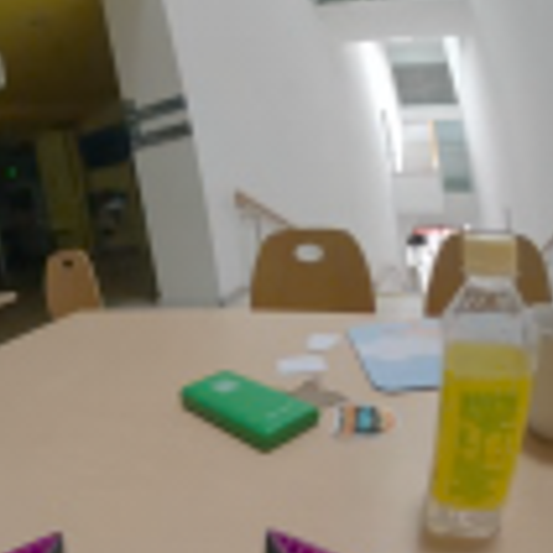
| direct distance the surface at 362,59–the surface at 378,258 | 3.4 metres |
| light wooden table pixel | 153,440 |
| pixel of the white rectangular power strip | not in view |
